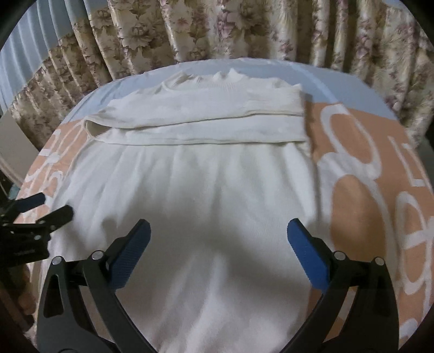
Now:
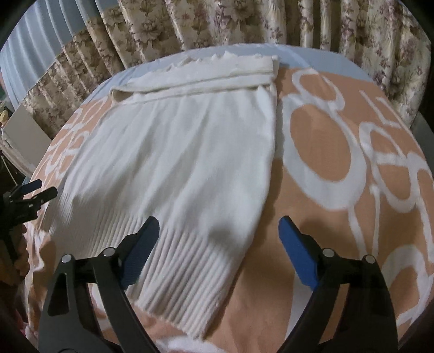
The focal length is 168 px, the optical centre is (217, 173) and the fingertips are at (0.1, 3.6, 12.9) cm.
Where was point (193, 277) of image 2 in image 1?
out of view
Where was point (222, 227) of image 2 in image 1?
out of view
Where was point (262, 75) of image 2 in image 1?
[288, 119]
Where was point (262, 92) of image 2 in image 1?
[292, 151]
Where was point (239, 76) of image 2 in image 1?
[256, 118]
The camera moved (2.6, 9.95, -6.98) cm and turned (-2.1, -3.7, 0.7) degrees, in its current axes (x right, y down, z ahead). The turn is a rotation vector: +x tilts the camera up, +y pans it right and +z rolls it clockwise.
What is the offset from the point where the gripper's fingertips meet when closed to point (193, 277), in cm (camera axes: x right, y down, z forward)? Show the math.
Match in image 1: out of view, so can't triangulate
Depth ≈ 11.9 cm
Right of the camera ≈ -2.0 cm
Down from the camera ≈ 8.6 cm
From the fingertips = (right, down, depth) - fingertips = (-2.0, 8.6, 11.9) - (0.1, 3.6, 12.9) = (-2.1, 5.0, -1.0) cm
Between the fingers? no
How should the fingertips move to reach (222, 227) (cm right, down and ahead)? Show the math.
Match in image 1: out of view, so can't triangulate
Depth ≈ 14.1 cm
Right of the camera ≈ 0.4 cm
Down from the camera ≈ 4.7 cm
From the fingertips = (right, down, depth) - fingertips = (0.4, 4.7, 14.1) - (0.1, 3.6, 12.9) = (0.3, 1.1, 1.2) cm
Between the fingers? maybe
